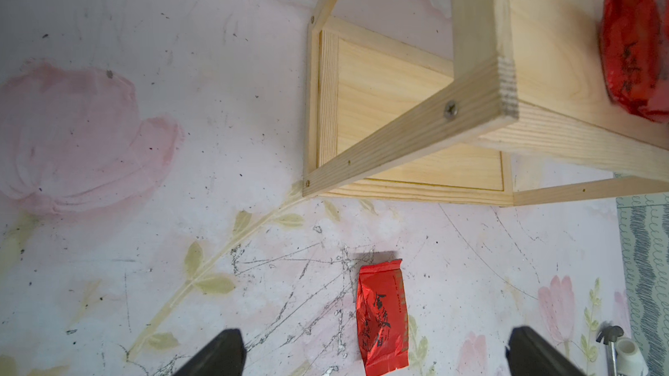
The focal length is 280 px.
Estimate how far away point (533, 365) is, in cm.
8.3
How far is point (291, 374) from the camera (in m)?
0.258
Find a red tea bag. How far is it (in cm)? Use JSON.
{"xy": [382, 328], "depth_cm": 28.0}
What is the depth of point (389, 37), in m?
0.334
